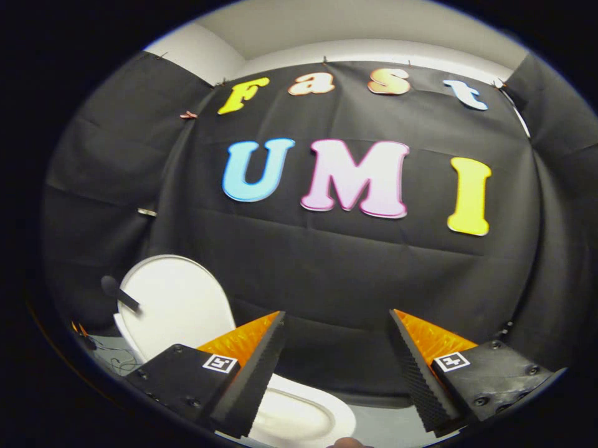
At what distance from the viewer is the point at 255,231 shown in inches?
31.13

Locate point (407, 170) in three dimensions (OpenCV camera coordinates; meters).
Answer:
(0.354, -0.214, 0.593)

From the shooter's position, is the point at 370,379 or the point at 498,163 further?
the point at 370,379

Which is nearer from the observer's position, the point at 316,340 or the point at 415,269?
the point at 415,269

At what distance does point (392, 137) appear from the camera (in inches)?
24.79

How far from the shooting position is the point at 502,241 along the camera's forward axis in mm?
419

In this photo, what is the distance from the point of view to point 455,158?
1.725 feet

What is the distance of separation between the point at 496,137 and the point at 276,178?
0.943m

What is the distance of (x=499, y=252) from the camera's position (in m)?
0.419

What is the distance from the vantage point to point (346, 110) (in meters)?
0.726

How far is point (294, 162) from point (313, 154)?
79 millimetres

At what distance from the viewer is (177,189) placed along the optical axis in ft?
3.514

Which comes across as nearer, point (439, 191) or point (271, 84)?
point (439, 191)

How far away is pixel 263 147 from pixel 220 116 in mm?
579

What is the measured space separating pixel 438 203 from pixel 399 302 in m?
0.388

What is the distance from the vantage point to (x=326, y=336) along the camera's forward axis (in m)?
0.619

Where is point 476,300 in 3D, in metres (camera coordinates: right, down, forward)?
(0.561, 0.288, 0.430)

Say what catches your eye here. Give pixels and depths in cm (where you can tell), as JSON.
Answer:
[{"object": "black cloth wall", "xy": [334, 267], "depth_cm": 64.5}, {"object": "dark handle-like rod", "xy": [119, 293]}]
